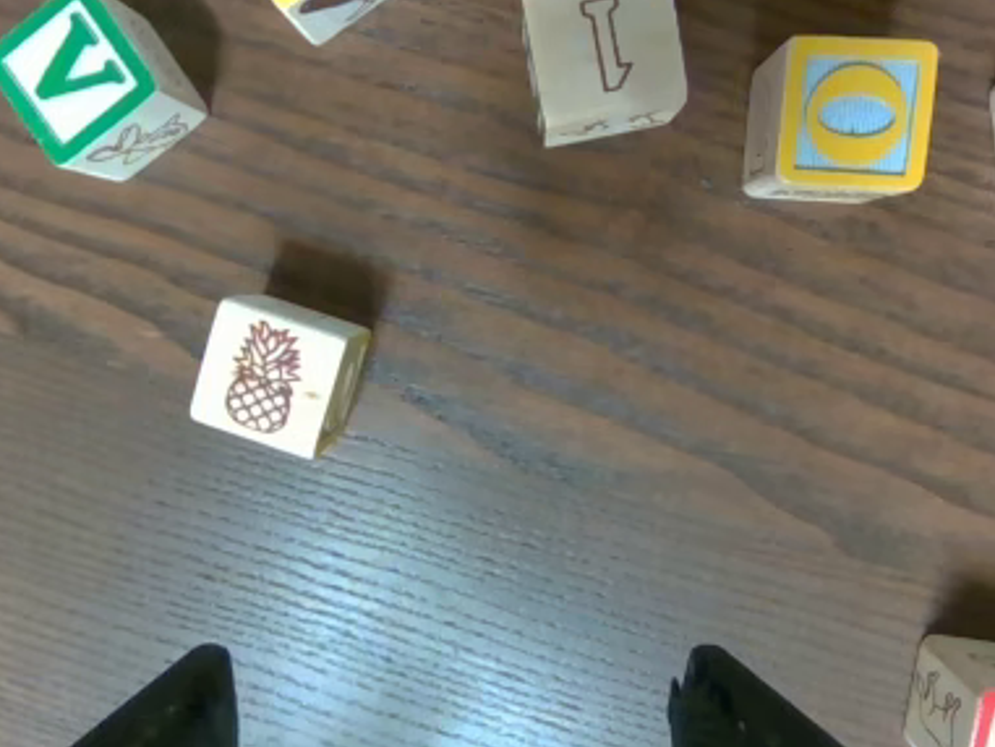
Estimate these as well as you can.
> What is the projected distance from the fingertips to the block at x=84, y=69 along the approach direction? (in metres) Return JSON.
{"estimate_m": 0.125}
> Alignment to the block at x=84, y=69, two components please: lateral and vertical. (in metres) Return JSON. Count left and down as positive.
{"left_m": 0.078, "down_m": -0.055}
